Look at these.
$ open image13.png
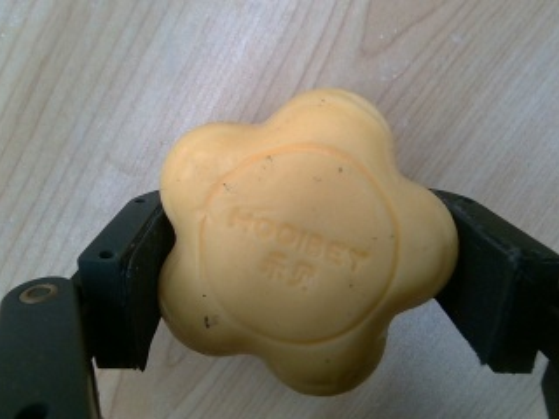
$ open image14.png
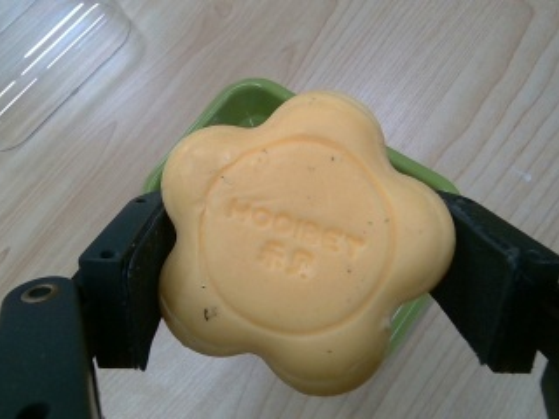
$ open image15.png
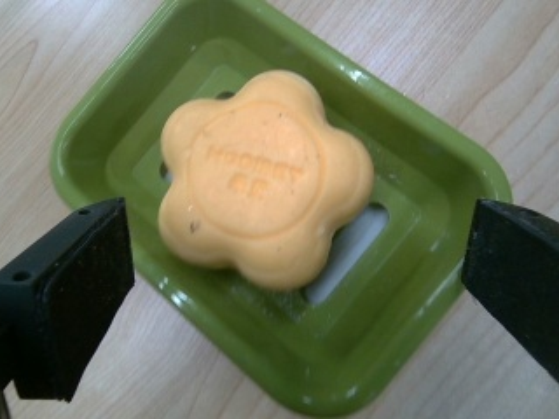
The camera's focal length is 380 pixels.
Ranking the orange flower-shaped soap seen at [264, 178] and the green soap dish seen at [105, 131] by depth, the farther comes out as the green soap dish.
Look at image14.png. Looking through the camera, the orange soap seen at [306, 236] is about 6 centimeters away.
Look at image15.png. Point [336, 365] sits 12 centimeters from the camera.
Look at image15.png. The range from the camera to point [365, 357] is 11 centimeters.
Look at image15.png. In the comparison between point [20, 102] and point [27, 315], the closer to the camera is point [27, 315].
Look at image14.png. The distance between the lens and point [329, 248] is 6 centimeters.
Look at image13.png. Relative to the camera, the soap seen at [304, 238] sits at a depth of 6 centimeters.
